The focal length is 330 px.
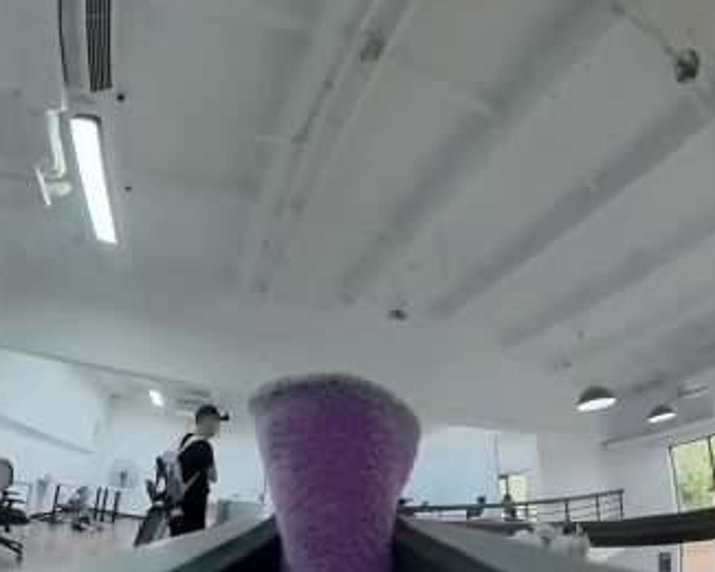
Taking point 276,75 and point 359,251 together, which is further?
point 359,251

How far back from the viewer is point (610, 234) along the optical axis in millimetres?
3275

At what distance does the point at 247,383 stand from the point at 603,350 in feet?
17.510

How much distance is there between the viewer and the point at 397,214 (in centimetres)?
329.7

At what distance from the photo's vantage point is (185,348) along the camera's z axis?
341.9 cm

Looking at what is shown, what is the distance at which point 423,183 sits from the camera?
3.000 meters

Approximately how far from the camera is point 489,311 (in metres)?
4.615

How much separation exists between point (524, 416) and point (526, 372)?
79.2 cm

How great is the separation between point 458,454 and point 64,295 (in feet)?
22.617

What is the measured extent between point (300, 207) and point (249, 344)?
176.7 cm

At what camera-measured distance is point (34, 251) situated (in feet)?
10.174

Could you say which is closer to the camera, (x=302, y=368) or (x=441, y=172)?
(x=441, y=172)

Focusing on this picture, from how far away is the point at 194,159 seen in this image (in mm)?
2588

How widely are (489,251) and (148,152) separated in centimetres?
356.1

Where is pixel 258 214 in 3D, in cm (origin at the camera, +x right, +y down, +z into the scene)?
(-89.7, -67.5, 298.7)

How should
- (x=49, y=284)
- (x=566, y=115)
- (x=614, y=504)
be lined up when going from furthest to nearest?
(x=614, y=504) → (x=49, y=284) → (x=566, y=115)

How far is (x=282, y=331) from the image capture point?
3998mm

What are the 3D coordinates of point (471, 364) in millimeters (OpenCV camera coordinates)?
(1814, 1183, 4983)

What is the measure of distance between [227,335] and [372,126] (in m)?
2.709

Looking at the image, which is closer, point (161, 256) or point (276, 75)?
point (276, 75)

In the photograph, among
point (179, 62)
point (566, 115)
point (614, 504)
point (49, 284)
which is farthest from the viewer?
point (614, 504)

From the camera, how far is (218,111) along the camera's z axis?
2.290m

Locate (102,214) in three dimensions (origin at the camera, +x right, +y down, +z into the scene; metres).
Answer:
(-1.890, -0.614, 2.112)
